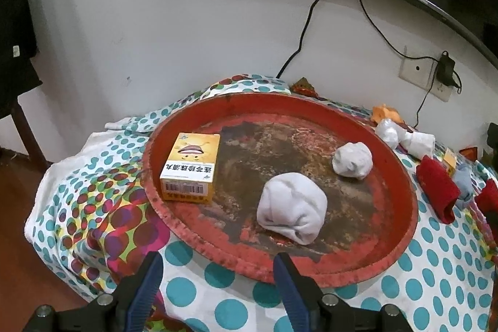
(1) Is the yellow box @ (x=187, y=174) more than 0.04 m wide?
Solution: yep
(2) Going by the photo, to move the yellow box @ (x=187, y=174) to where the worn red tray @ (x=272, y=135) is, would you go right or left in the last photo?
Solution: right
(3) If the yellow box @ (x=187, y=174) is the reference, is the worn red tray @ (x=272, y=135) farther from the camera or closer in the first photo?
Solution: farther
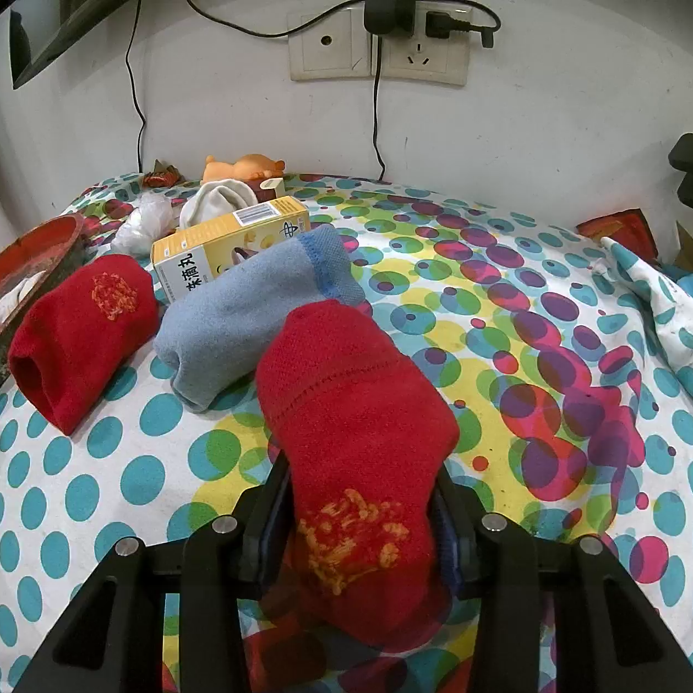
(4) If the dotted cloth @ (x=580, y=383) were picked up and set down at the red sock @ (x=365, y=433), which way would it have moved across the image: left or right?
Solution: left
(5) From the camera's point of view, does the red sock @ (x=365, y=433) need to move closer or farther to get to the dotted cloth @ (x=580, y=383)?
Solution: farther
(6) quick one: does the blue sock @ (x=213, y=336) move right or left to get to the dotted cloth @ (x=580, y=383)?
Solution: right
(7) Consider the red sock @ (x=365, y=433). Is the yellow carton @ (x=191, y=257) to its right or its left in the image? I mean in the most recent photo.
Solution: left
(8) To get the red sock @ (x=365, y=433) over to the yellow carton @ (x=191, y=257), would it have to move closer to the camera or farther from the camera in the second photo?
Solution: farther
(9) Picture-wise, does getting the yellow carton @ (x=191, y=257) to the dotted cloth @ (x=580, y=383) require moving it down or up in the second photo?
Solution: down
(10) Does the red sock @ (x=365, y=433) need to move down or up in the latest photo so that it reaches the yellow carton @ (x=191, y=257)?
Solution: up
